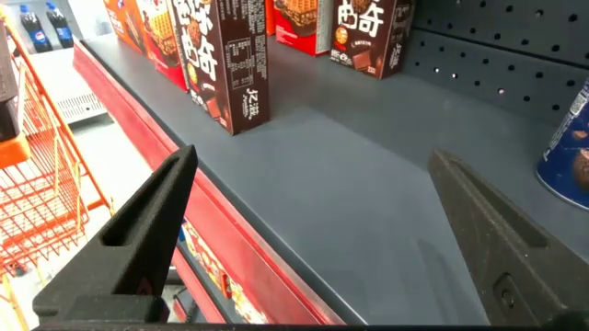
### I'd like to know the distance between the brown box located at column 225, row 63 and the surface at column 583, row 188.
I get 261 millimetres.

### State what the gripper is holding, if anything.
The gripper isn't holding anything; its jaws are open and empty.

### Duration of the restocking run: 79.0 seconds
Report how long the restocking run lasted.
79.0 seconds

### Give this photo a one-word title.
Shelf

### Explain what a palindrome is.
A palindrome is a word or phrase that reads the same forwards and backwards, such as "level".

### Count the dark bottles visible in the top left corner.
There are two dark bottles in the top left corner.

